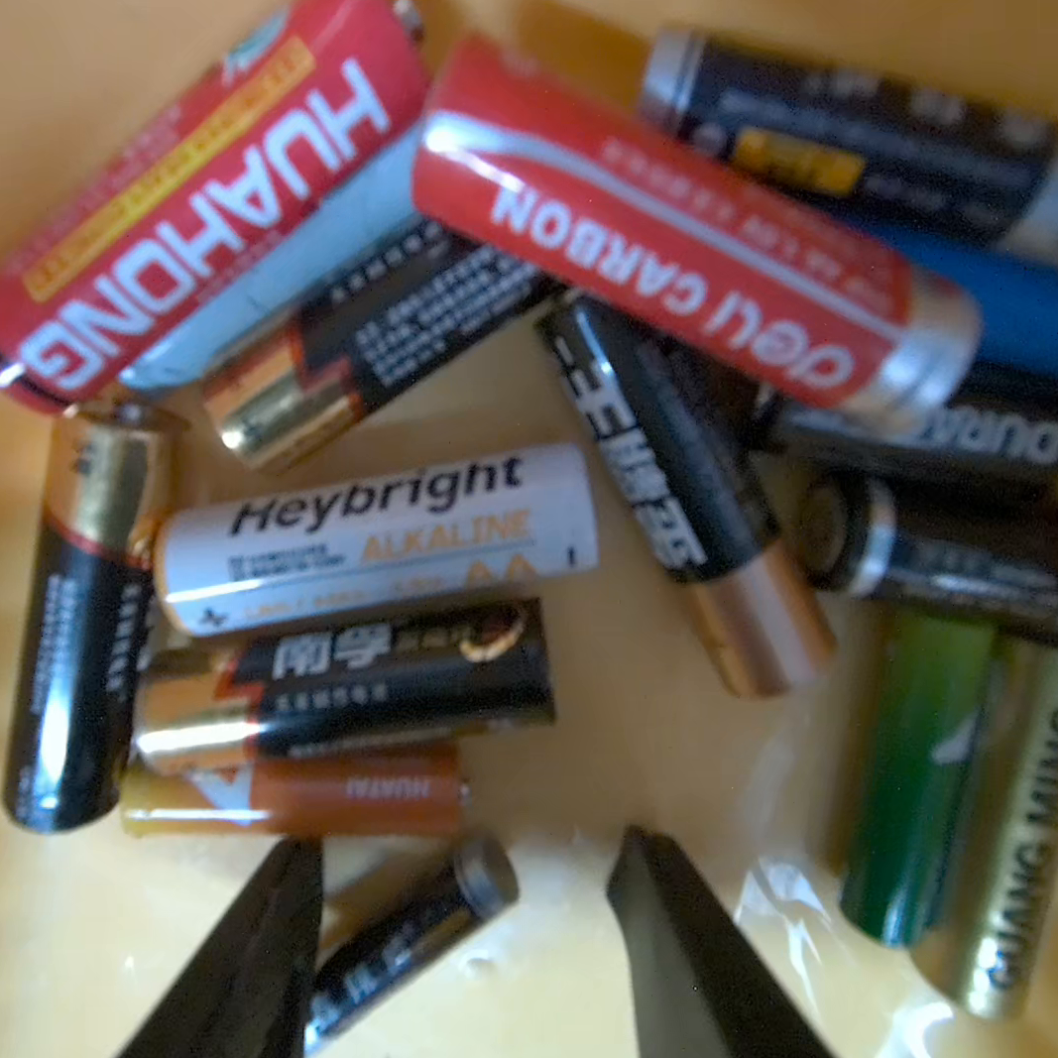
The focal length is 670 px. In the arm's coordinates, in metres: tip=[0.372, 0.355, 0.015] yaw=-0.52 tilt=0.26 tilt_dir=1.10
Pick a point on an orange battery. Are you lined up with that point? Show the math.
Orange battery: at (377, 791)
Spot straight below the gripper: (467, 873)
Offset right in the image ~ -0.011 m
Offset up in the image ~ 0.018 m
Image right, in the arm's axes = (cos(yaw), sin(yaw)) = (cos(-0.52), sin(-0.52)) = (0.868, -0.497)
Image up, in the arm's axes = (-sin(yaw), cos(yaw)) = (0.497, 0.868)
Move = offset right * image right + offset up * image up = -0.011 * (0.868, -0.497) + 0.018 * (0.497, 0.868) = (-0.001, 0.021) m
Target = tip + move = (0.372, 0.355) + (-0.001, 0.021) = (0.371, 0.376) m
Length of the move = sqrt((-0.001)**2 + 0.021**2) = 0.021 m
Lined up (within 0.02 m)? 0.021 >= 0.02, so no
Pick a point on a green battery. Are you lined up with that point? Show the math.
Green battery: at (938, 651)
Spot straight below the gripper: (467, 873)
Offset right in the image ~ 0.057 m
Offset up in the image ~ 0.036 m
Image right, in the arm's axes = (cos(yaw), sin(yaw)) = (cos(-0.52), sin(-0.52)) = (0.868, -0.497)
Image up, in the arm's axes = (-sin(yaw), cos(yaw)) = (0.497, 0.868)
Move = offset right * image right + offset up * image up = 0.057 * (0.868, -0.497) + 0.036 * (0.497, 0.868) = (0.067, 0.003) m
Target = tip + move = (0.372, 0.355) + (0.067, 0.003) = (0.439, 0.358) m
Length of the move = sqrt(0.067**2 + 0.003**2) = 0.067 m
Lined up (within 0.02 m)? 0.067 >= 0.02, so no
